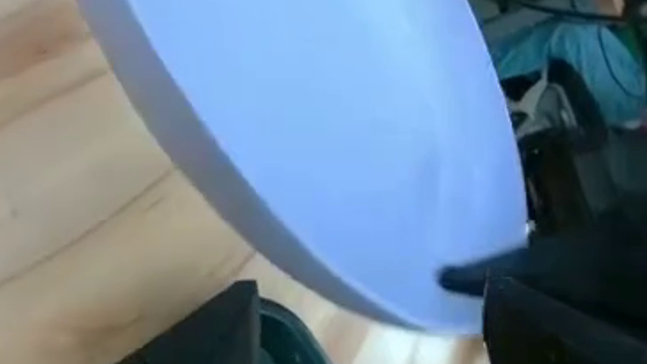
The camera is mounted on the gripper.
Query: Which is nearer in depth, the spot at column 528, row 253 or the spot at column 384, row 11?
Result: spot at column 528, row 253
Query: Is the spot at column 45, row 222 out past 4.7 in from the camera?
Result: yep
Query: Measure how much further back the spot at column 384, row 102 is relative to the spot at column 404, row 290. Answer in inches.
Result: 1.7
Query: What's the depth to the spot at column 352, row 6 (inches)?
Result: 9.5
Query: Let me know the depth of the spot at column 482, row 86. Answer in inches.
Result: 10.9
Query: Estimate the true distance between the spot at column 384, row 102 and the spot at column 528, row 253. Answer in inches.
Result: 3.3
